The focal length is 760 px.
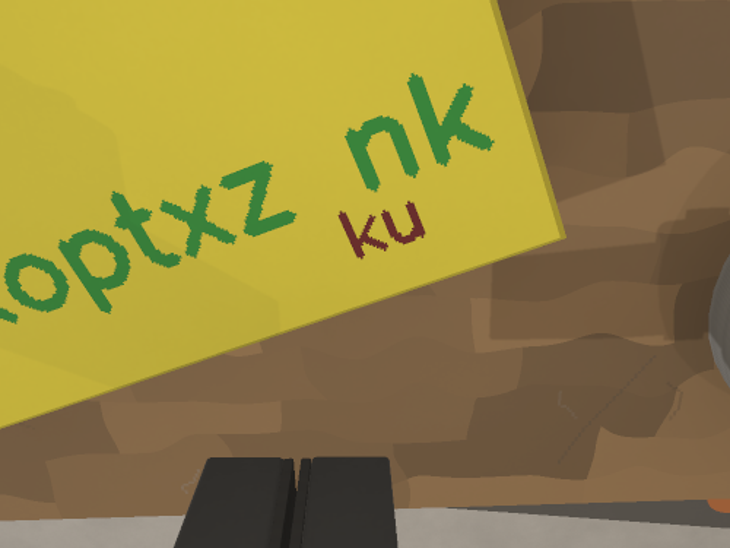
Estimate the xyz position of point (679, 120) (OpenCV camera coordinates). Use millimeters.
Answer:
(46, -22, 112)

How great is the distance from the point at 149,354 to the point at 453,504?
73 mm

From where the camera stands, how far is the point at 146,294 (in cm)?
10.1

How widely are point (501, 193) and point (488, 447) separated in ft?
0.213

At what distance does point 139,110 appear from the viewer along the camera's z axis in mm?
89

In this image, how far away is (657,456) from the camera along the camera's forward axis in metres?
0.142

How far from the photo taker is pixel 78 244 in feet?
0.320

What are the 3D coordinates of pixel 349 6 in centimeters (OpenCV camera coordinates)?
(-0.2, -2.9, 8.3)

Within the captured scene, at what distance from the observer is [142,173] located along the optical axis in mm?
93

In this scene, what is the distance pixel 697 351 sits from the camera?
0.429 feet

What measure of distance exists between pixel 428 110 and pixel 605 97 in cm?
3.5

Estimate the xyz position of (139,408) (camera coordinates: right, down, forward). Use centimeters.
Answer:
(-4.1, 2.5, 13.9)

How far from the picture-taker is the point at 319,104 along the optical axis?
8.8cm

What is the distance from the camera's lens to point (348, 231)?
96mm

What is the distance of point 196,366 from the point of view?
0.134m
